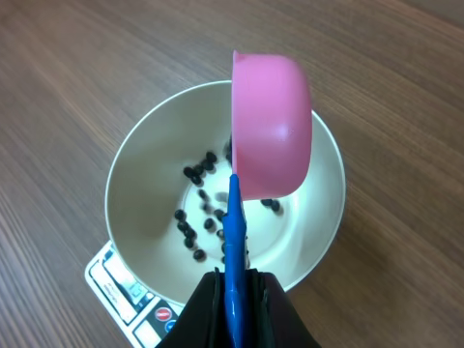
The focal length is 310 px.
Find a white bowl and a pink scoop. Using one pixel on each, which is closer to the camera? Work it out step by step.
White bowl: at (183, 129), depth ≈ 26.9 cm
Pink scoop: at (271, 100), depth ≈ 12.6 cm
Compare the depths: 12.6 < 26.9
Answer: pink scoop
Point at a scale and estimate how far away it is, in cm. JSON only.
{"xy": [144, 315], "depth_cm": 27.1}
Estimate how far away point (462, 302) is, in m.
0.253
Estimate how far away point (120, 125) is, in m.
0.378
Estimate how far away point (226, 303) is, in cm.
7.6
